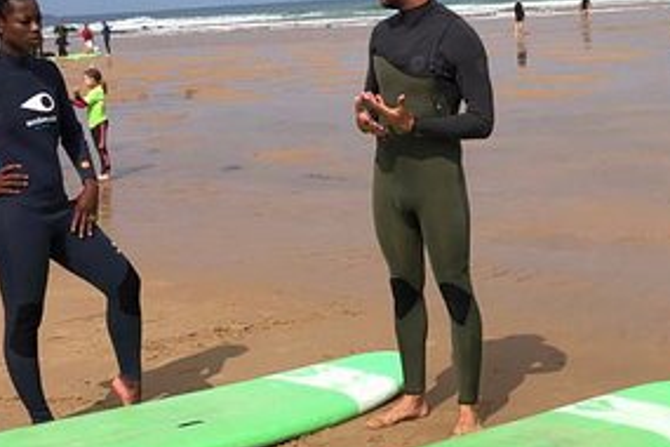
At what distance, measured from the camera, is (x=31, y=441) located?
5.10 metres

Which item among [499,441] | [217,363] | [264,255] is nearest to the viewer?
[499,441]

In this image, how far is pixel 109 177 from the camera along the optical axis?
13746mm

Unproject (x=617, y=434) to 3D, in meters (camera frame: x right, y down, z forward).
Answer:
(1.18, 0.88, 4.76)

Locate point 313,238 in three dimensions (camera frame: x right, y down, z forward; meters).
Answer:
(-0.17, 0.13, 9.75)

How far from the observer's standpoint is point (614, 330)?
664 cm

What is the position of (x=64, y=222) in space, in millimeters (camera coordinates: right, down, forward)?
(-1213, -7, 5431)

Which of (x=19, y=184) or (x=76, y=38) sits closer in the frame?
(x=19, y=184)

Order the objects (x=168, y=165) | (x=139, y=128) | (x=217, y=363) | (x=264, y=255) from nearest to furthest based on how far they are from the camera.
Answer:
1. (x=217, y=363)
2. (x=264, y=255)
3. (x=168, y=165)
4. (x=139, y=128)

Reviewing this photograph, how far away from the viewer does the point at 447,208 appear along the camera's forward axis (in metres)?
5.05

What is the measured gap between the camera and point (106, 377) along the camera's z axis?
660 cm

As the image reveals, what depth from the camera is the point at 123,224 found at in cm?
1108

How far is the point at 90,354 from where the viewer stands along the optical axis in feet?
23.2

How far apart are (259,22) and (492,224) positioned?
7280cm

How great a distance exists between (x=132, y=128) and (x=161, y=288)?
11.1 metres

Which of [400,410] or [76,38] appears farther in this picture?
[76,38]

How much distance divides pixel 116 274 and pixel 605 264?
12.4ft

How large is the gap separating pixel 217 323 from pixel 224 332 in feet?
0.78

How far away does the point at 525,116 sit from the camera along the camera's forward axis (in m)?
16.6

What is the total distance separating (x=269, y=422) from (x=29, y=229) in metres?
1.36

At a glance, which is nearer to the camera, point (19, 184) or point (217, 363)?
point (19, 184)

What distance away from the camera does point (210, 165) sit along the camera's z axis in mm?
14374

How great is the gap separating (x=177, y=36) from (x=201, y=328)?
190 feet
